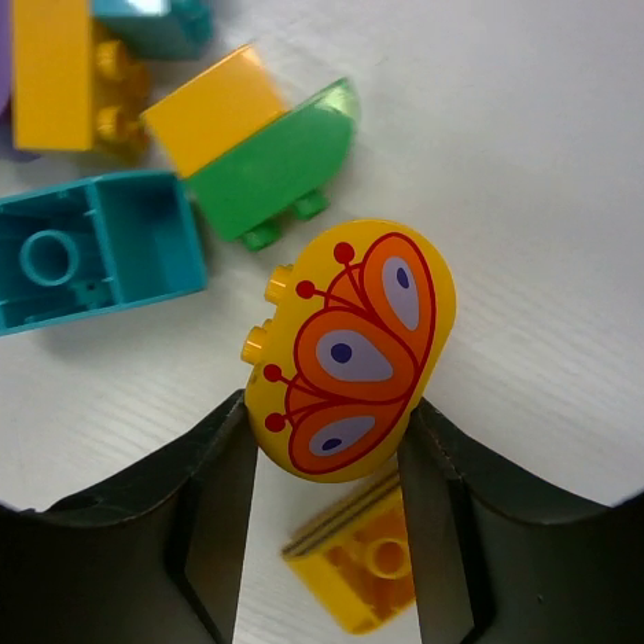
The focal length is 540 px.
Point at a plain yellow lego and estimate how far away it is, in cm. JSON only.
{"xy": [365, 570], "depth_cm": 16.1}
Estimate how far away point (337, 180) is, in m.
0.162
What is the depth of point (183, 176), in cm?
13.2
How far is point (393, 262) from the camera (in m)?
0.118
